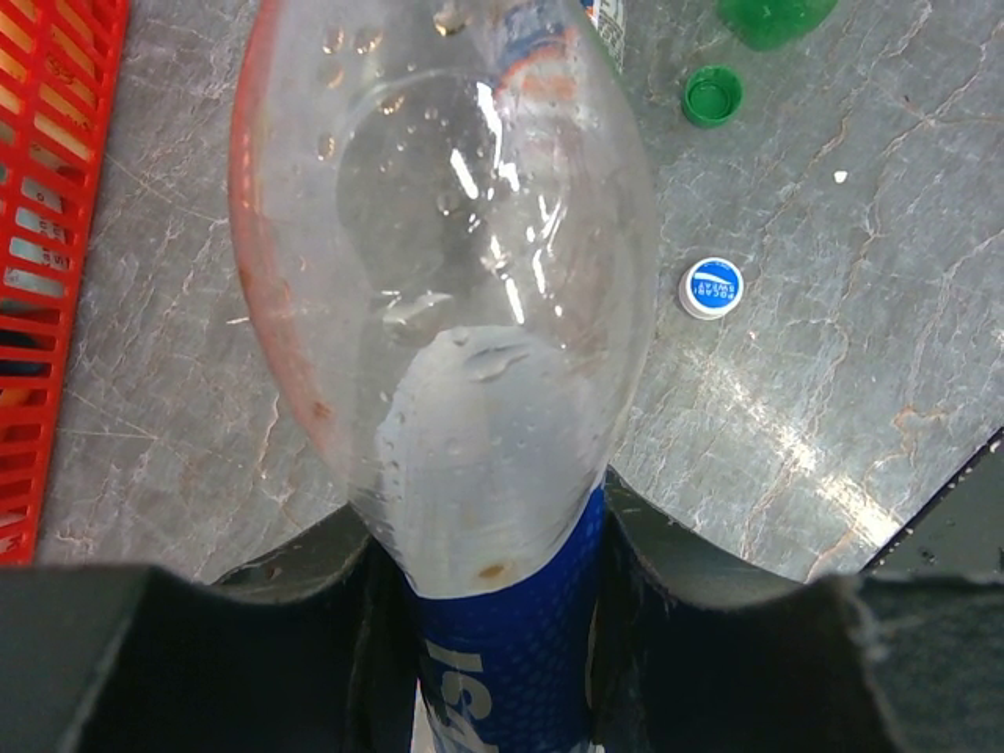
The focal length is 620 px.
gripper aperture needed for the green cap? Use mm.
30 mm
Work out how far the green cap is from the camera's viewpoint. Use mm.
330 mm
